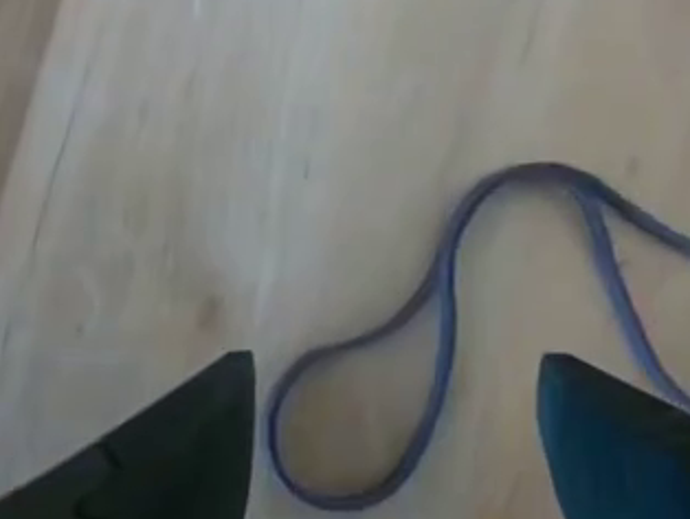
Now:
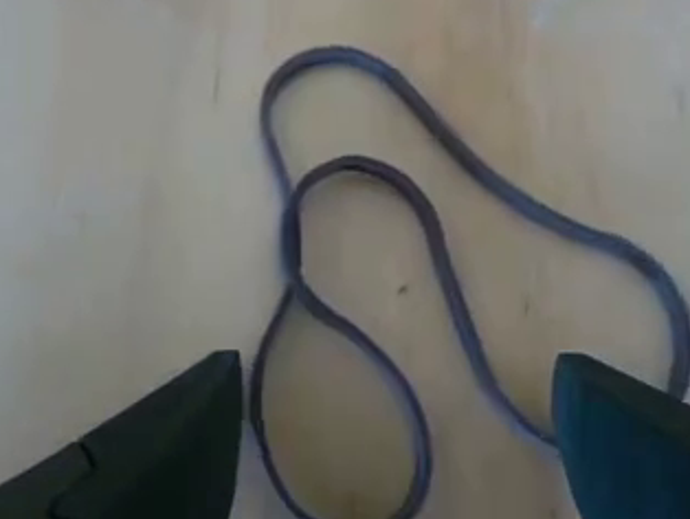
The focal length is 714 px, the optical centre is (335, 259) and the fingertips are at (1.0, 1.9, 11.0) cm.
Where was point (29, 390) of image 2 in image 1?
[334, 261]
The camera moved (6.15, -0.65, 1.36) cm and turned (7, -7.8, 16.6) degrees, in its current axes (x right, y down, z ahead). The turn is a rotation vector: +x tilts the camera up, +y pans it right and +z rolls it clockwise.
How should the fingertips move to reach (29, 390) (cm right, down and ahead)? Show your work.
In image 1: (334, 261)
Lens distortion: small
With the camera's turn undone = (334, 261) rotated by (-7, 7.8, -16.6) degrees = (444, 334)
Parallax in x = 444 − 29 = 415 px
Pixels from centre = 444 − 335 = 109 px
Depth = (focal length × move right − pixels from centre × move ahead) ÷ parallax = (714 × 6.15 − 109 × 1.36) ÷ 415 = (4391.1 − 148.24) ÷ 415 = 4242.86 ÷ 415 = 10.2 cm
Right of the camera = (x − centre x) × depth ÷ focal length = (29 − 335) × 10.2 ÷ 714 = -4.4 cm
Down from the camera = (y − centre y) × depth ÷ focal length = (390 − 259) × 10.2 ÷ 714 = 1.9 cm
From the fingertips = (right, down, depth) − fingertips = (-4.4, 1.9, 10.2) − (1.0, 1.9, 11.0) = (-5.4, 0.0, -0.8) cm
Would the fingertips close on that exact spot? no
